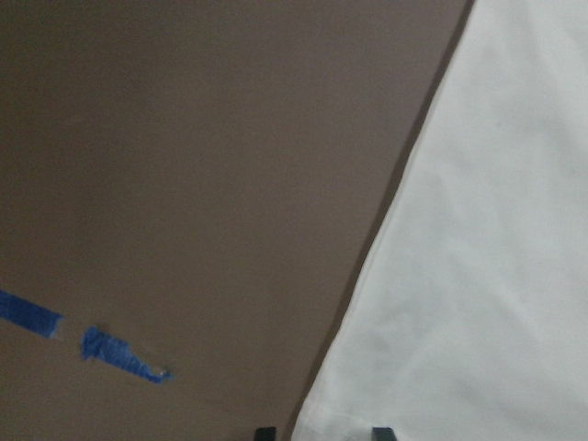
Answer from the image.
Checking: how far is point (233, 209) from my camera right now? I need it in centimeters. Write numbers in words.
Seventeen centimetres
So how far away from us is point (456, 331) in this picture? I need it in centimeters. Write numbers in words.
Sixteen centimetres
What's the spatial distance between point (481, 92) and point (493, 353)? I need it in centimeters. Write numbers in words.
Ten centimetres
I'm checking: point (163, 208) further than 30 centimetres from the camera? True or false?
False
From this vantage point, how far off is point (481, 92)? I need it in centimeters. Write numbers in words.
Seventeen centimetres
